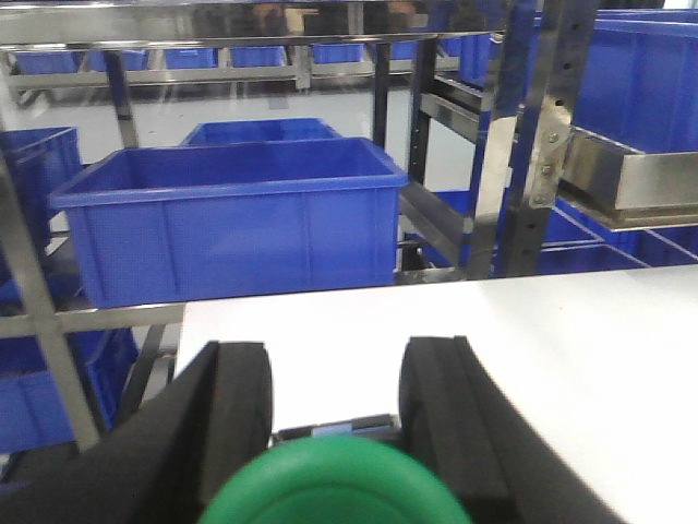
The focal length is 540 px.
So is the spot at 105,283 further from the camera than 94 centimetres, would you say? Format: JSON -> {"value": false}
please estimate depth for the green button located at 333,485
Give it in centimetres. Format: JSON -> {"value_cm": 7.3}
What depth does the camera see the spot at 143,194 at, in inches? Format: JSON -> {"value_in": 26.8}
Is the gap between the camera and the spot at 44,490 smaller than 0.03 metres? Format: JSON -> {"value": false}
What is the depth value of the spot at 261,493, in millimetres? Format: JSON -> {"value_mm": 70}
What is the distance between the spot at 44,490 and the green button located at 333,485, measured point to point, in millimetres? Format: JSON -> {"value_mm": 36}
